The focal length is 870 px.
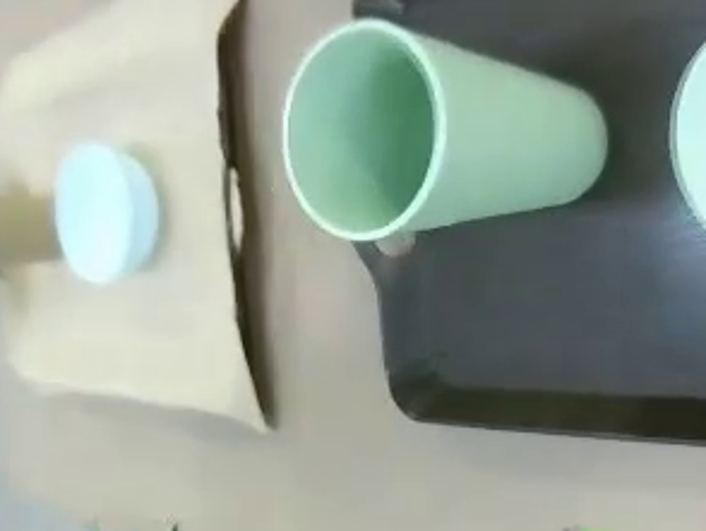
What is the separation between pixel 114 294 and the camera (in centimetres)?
77.6

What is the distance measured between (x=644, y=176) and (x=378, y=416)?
24.8 centimetres

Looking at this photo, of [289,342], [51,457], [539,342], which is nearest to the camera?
[539,342]

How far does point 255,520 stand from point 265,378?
0.404 feet

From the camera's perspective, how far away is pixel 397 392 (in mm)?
533

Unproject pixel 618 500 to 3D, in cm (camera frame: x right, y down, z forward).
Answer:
(14.9, 13.0, 46.1)

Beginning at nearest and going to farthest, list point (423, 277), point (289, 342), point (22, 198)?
point (423, 277) < point (289, 342) < point (22, 198)

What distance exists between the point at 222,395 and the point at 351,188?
1.035 ft

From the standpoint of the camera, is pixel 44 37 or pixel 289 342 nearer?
pixel 289 342

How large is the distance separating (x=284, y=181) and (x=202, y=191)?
0.08 meters

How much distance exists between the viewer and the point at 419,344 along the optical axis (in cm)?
53.8

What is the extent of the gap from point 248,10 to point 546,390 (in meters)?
0.35

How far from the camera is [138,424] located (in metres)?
0.79

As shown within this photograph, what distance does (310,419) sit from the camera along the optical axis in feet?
2.05

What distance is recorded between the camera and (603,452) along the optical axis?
0.47 m

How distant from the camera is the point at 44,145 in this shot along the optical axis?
0.84 metres

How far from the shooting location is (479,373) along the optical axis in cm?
51.5

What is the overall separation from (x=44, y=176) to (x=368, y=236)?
0.59 metres

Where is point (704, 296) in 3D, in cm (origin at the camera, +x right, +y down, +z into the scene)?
(17.7, 1.4, 41.6)

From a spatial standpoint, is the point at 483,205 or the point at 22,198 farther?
the point at 22,198

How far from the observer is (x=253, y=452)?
2.217ft

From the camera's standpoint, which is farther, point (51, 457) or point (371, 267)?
point (51, 457)

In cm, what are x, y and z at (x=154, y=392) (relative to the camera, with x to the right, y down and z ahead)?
(-16.8, 10.7, 72.3)
